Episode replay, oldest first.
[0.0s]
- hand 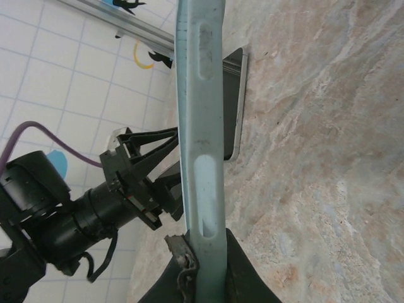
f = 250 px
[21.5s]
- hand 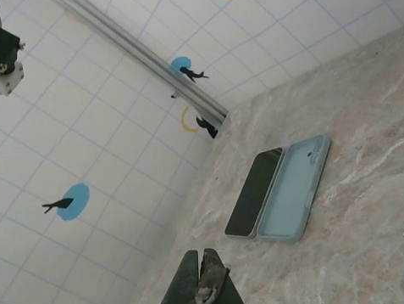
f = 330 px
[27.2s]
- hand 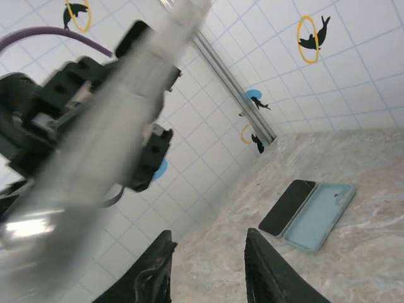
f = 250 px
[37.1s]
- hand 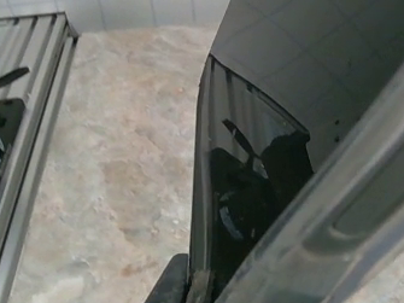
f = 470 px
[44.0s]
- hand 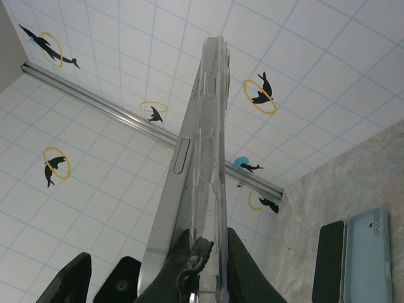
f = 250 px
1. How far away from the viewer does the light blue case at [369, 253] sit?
37.2cm
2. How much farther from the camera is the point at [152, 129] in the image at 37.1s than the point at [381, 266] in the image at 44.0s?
18.3cm
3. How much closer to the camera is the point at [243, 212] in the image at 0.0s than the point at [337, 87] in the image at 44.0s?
21.0cm
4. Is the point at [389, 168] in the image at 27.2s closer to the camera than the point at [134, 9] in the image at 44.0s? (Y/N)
Y
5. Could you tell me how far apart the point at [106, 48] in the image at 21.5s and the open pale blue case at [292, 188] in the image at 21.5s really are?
56.5cm
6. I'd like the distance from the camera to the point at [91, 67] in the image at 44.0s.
71.1cm
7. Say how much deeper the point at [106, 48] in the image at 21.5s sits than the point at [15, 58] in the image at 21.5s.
57.6cm
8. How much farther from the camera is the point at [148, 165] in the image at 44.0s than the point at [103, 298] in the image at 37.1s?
39.9cm
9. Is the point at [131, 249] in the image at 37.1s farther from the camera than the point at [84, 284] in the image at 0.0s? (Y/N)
N
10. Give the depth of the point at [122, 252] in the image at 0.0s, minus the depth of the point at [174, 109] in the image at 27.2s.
-20.2cm
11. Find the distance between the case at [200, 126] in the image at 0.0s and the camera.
6.8cm
